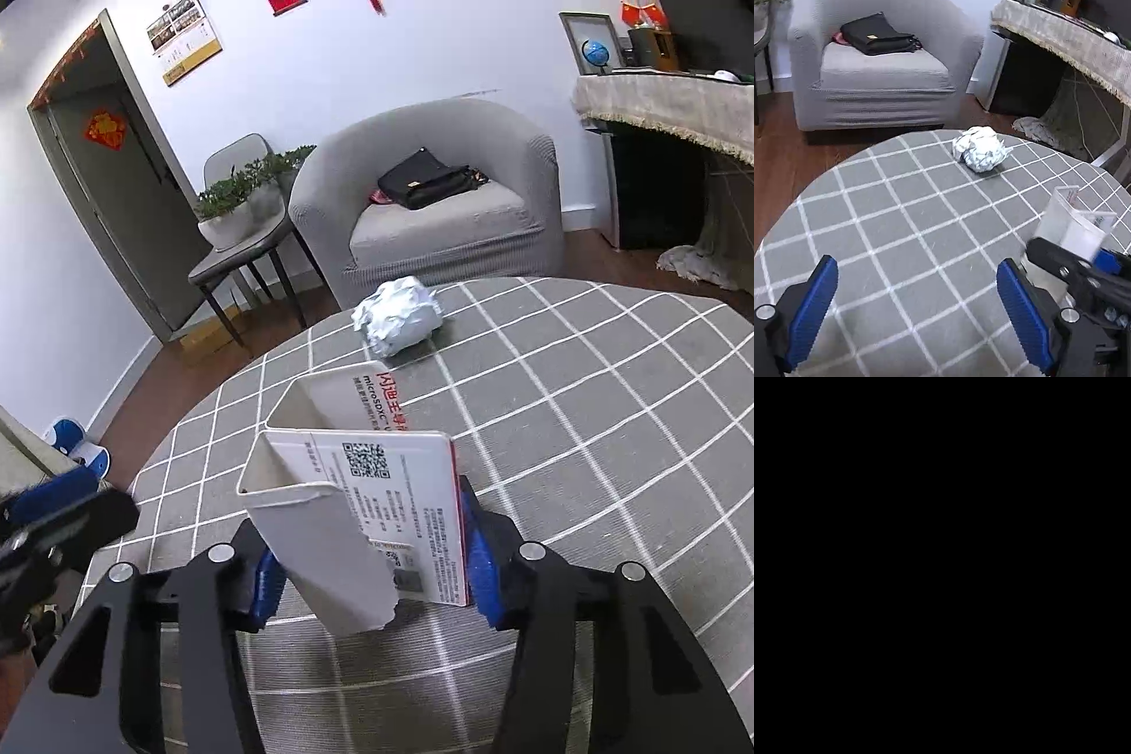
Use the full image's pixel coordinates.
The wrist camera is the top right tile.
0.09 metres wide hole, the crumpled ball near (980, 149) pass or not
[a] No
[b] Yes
[b] Yes
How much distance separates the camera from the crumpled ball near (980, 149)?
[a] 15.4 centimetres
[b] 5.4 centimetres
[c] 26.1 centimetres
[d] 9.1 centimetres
[c] 26.1 centimetres
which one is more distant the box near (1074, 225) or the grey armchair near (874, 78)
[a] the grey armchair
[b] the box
[a] the grey armchair
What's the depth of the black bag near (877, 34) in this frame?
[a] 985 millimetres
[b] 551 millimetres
[a] 985 millimetres
